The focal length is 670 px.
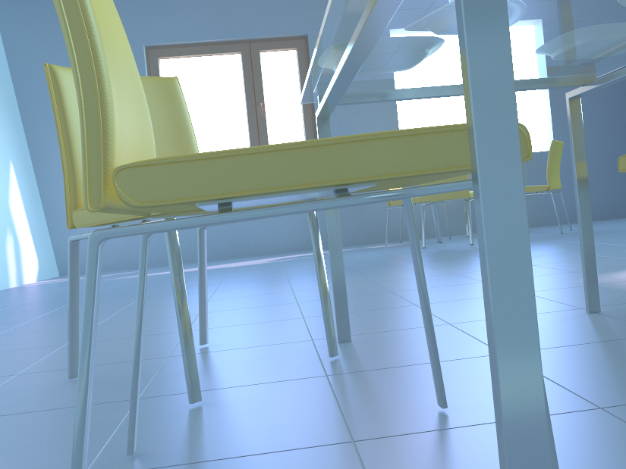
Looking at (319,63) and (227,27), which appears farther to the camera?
(227,27)

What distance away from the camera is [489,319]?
457 millimetres

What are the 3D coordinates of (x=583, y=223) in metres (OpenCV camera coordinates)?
(0.67, -0.03, 1.65)

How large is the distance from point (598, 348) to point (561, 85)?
62 centimetres

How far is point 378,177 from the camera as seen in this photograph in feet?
2.02

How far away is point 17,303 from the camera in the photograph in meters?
3.63

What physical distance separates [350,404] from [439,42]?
0.62 m

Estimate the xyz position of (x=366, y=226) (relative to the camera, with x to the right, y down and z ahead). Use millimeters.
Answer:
(491, -71, 6187)

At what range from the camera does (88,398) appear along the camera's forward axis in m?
0.60

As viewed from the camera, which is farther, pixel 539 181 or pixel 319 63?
pixel 539 181

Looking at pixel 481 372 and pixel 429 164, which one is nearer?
pixel 429 164

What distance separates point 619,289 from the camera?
2.00 metres

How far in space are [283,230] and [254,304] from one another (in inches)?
143

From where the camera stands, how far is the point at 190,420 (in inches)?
43.0

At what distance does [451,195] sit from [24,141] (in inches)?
146

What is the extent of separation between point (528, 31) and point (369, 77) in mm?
360

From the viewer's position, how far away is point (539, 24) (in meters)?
1.06

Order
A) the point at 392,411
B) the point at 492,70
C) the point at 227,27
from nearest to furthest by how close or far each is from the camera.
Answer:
the point at 492,70 < the point at 392,411 < the point at 227,27

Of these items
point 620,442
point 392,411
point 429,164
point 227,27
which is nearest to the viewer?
point 429,164

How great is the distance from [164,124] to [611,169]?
18.7 feet

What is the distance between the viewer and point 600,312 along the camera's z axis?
165cm

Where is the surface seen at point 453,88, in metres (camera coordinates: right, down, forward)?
(0.32, -0.34, 1.53)

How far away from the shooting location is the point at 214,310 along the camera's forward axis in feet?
8.16
